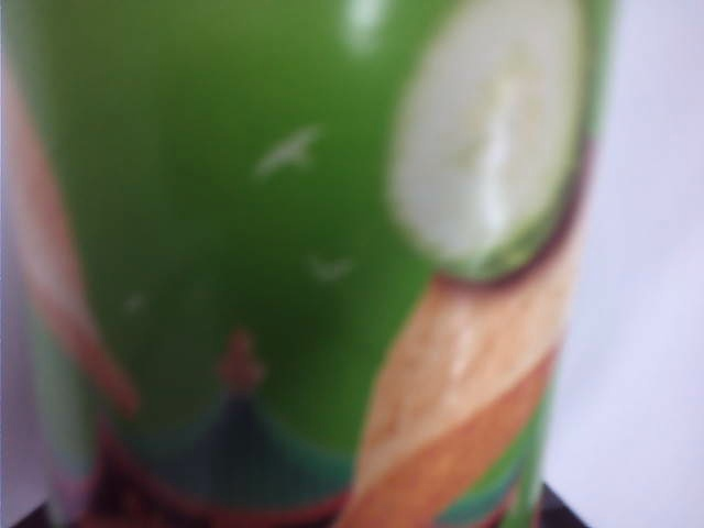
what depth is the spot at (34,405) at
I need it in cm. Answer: 10.1 centimeters.
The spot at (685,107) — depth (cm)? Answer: 12.1 centimeters.
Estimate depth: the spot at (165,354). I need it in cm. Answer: 8.9 centimeters.
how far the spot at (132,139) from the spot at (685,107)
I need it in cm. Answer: 12.3 centimeters.
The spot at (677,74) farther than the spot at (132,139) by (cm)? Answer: 3.4 centimeters.
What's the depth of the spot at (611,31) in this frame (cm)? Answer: 11.0 centimeters.
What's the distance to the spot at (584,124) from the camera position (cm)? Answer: 11.4 centimeters.
